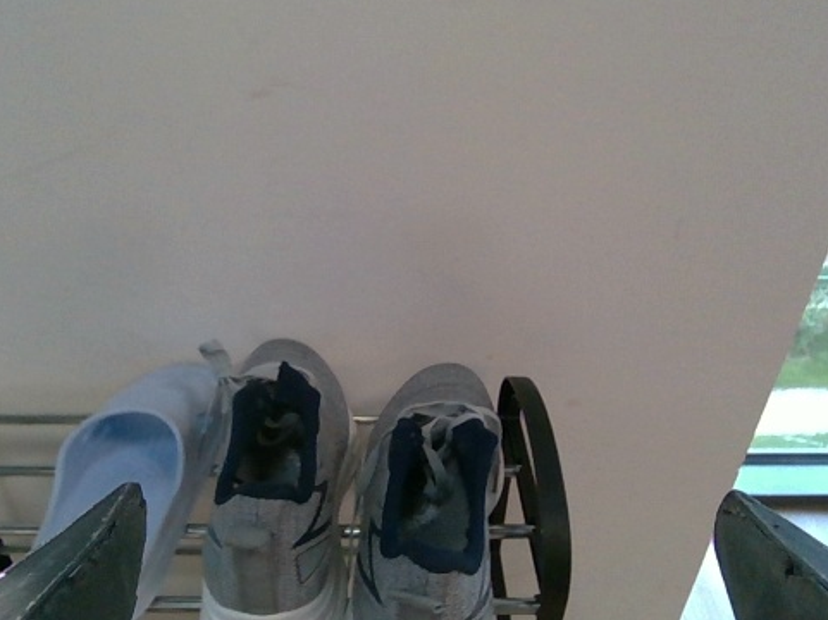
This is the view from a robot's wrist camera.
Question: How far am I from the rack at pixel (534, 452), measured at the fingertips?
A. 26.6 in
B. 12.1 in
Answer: B

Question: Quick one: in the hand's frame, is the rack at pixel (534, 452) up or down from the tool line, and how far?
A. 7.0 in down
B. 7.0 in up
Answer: A

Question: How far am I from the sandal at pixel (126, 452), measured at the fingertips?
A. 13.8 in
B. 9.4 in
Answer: A

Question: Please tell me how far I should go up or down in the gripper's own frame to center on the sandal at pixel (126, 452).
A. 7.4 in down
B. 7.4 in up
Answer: A

